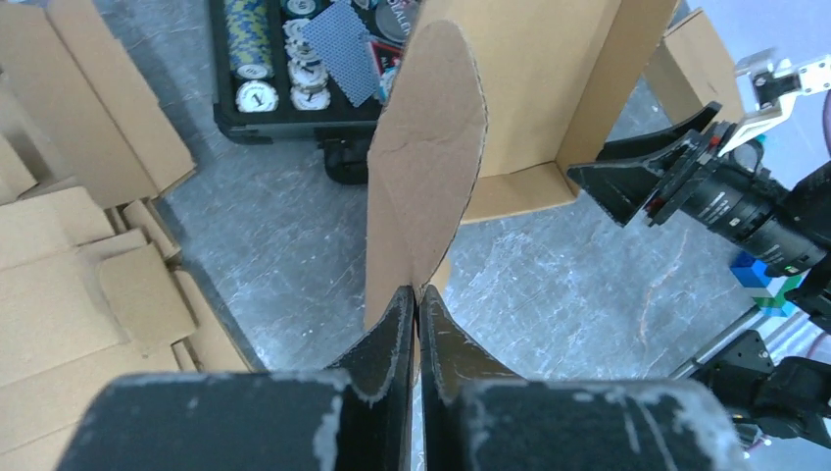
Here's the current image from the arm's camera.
How far away does the cardboard at x=84, y=97 sit from the point where this was shot?
Options: 61.5 cm | 20.9 cm | 105.4 cm | 35.9 cm
=> 35.9 cm
Estimate, in the real 3D scene, the distance from the box at x=688, y=73 to the poker chip at x=258, y=98.
Options: 53.9 cm | 27.4 cm
=> 53.9 cm
Before I do anything, I need to know how wide the poker chip at x=258, y=98 is.
Options: 2.8 cm | 5.5 cm | 2.0 cm | 3.9 cm
=> 3.9 cm
